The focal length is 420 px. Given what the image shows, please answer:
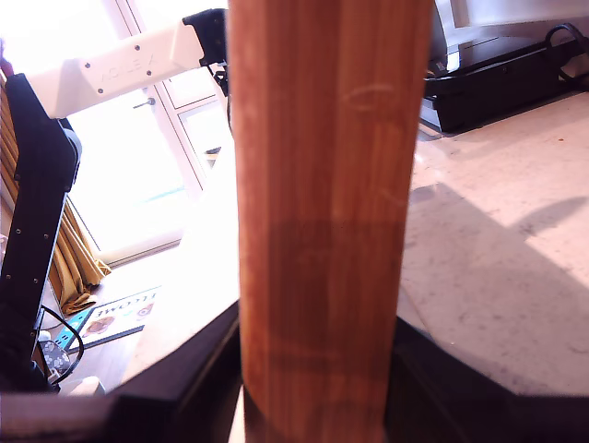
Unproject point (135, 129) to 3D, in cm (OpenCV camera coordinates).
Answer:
(-100.4, -57.9, 266.9)

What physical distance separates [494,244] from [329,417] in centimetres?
28.7

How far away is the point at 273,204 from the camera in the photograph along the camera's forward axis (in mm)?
88

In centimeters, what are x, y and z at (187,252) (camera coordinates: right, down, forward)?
(-13.9, 4.0, 54.6)

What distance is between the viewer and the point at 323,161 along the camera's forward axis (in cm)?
8.5

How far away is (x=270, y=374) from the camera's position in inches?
4.03

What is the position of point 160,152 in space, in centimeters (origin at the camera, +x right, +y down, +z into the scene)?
(-87.1, -44.9, 275.3)

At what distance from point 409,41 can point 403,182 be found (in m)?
0.027

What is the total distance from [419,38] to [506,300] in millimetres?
257

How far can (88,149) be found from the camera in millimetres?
2680

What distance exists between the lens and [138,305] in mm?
2246

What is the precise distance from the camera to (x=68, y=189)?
523 mm

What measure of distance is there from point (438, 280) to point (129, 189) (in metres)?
2.797

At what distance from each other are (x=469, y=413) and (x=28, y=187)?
0.559m

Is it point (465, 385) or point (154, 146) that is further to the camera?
point (154, 146)

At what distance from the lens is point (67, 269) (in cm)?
255.8

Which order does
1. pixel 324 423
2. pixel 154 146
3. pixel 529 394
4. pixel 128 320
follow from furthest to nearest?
1. pixel 154 146
2. pixel 128 320
3. pixel 529 394
4. pixel 324 423

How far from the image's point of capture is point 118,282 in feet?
8.570

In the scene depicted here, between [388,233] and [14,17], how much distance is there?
2934 millimetres

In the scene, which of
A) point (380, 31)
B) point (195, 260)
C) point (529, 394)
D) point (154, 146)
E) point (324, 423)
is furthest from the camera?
point (154, 146)

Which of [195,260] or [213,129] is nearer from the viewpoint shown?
[195,260]

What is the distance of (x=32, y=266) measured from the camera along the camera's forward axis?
20.94 inches
